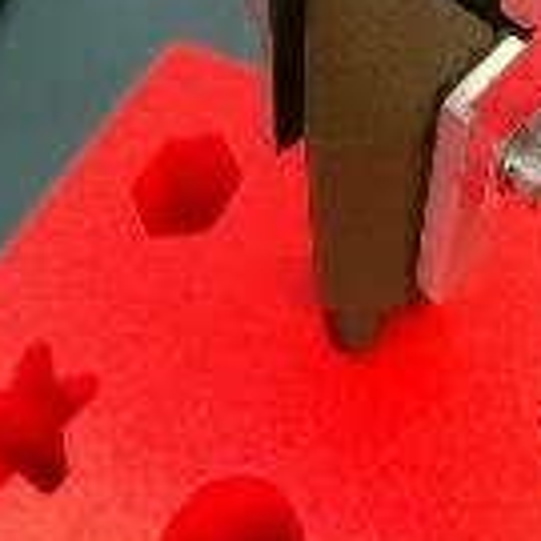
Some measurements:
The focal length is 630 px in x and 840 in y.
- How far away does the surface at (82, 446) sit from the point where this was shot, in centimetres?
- Roughly 15.8 centimetres from the viewpoint.
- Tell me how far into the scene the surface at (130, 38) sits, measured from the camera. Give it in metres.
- The surface at (130, 38) sits about 0.334 metres away.
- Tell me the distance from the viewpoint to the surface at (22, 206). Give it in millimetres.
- Maybe 287 millimetres.
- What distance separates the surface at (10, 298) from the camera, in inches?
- It's 7.4 inches away.
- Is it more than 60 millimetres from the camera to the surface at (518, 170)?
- yes
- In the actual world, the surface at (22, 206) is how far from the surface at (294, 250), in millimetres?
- It's about 159 millimetres.
